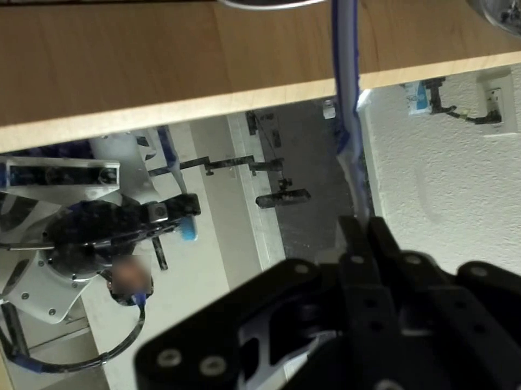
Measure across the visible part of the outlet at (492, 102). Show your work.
True size ≈ 6.6 cm
Edge pixels: (479, 104), (514, 101)
Size in pixels = √((514 − 479)² + (104 − 101)²) = 35 px
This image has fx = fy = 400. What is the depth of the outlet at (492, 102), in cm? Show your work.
Distance = focal length × true size ÷ size in pixels = 400 × 6.6 ÷ 35 = 75.4 cm
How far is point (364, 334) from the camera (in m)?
0.085
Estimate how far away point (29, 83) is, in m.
0.200
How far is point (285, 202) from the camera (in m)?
1.197
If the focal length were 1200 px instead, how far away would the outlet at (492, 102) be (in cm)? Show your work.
Distance = focal length × true size ÷ size in pixels = 1200 × 6.6 ÷ 35 = 226.3 cm
